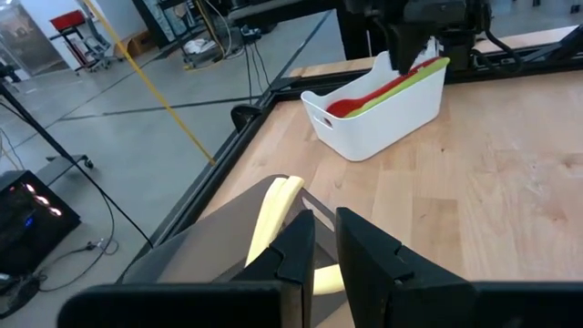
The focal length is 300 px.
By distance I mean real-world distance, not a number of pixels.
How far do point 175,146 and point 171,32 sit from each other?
325.3 centimetres

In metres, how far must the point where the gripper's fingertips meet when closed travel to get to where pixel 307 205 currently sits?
0.210

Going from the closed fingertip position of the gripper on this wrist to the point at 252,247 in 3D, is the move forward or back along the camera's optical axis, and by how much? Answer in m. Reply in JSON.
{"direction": "forward", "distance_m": 0.185}

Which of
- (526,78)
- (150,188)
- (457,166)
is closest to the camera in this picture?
(457,166)

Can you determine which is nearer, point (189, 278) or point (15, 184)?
point (189, 278)

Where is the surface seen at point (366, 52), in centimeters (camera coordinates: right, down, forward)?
(22.1, -34.9, 89.5)

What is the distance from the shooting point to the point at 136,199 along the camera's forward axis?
84.39 inches

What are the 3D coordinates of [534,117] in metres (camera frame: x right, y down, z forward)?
(0.333, -0.069, 0.404)

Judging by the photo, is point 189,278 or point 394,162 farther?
point 394,162

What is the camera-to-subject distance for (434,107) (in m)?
0.447

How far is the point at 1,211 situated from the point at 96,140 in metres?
1.685

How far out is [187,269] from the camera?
0.325 m

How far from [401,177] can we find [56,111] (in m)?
5.326

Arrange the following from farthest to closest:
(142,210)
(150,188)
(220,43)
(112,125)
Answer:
1. (220,43)
2. (112,125)
3. (150,188)
4. (142,210)

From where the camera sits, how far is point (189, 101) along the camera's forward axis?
133.78 inches

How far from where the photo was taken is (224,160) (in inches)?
20.31

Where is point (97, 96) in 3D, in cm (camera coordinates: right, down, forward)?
(-314.5, -113.7, 468.8)

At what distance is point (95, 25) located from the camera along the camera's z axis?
17.248 feet

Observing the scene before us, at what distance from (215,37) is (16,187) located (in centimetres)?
335.4

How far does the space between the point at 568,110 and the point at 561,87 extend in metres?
0.063

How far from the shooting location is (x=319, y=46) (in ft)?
11.523

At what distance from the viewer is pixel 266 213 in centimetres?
30.4

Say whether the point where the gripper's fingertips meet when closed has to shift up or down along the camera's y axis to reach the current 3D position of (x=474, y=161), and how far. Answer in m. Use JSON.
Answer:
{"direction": "up", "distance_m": 0.026}

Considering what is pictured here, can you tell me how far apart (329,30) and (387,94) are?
151.79 inches

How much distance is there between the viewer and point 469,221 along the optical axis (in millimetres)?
312

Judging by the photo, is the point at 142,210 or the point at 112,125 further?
the point at 112,125

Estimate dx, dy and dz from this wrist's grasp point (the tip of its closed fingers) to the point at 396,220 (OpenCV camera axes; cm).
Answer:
(10.9, 4.2, 23.2)
